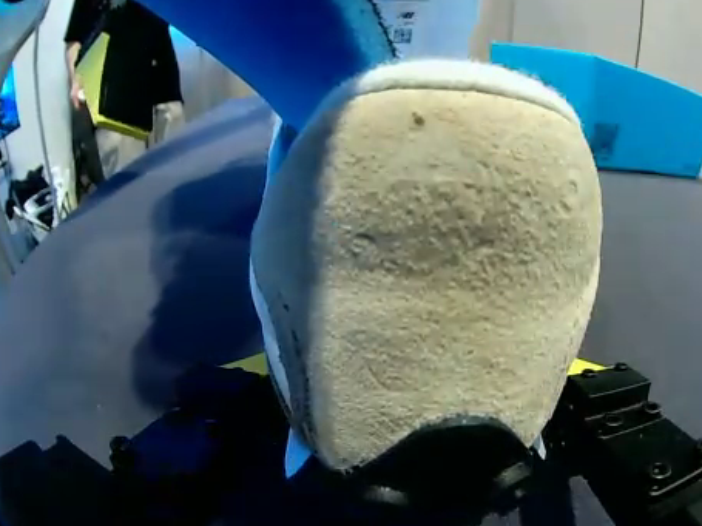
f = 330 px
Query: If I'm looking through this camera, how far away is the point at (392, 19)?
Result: About 0.126m.
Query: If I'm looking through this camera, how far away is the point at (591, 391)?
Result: About 0.059m.
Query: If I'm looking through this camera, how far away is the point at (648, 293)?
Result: About 0.144m.
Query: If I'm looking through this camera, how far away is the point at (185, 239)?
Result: About 0.233m.
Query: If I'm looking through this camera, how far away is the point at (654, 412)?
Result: About 0.047m.
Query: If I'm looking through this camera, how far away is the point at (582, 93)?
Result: About 0.264m.
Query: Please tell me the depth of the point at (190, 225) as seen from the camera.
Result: About 0.249m.
